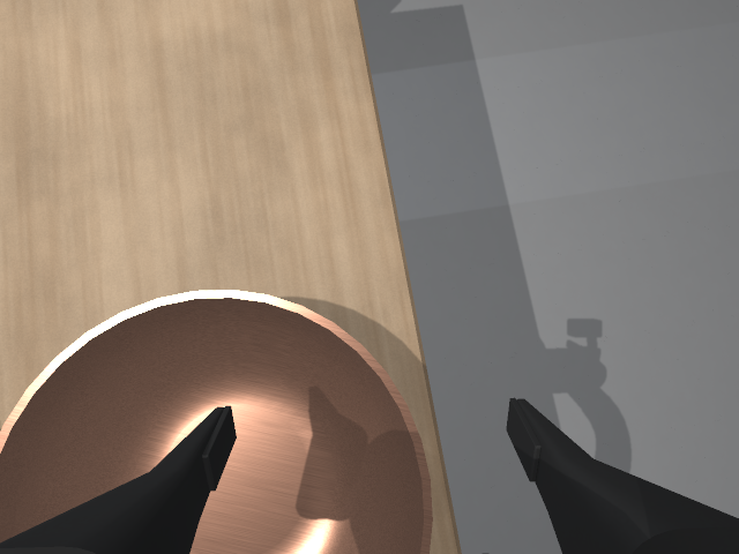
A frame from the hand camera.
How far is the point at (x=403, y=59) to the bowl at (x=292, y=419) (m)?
1.294
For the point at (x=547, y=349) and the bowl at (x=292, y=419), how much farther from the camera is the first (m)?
0.954
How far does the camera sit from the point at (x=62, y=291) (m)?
0.181
